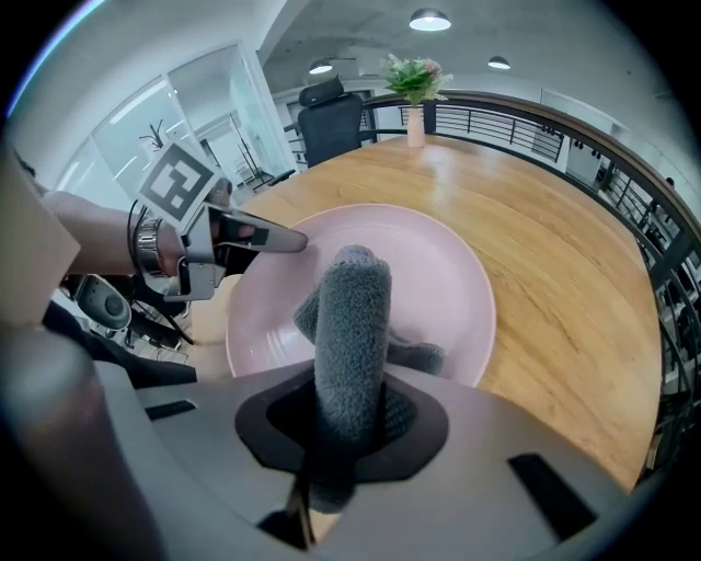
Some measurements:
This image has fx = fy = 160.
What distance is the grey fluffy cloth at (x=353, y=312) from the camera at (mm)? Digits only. 65
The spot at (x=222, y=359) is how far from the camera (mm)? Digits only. 161
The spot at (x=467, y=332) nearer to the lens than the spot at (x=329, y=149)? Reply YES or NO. YES.
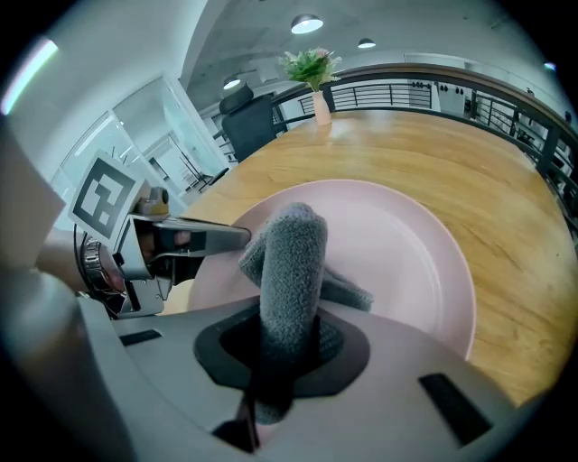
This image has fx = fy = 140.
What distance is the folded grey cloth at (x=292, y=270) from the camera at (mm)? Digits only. 65
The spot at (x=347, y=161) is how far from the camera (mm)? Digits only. 239
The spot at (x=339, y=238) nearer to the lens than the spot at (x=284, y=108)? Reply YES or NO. YES.
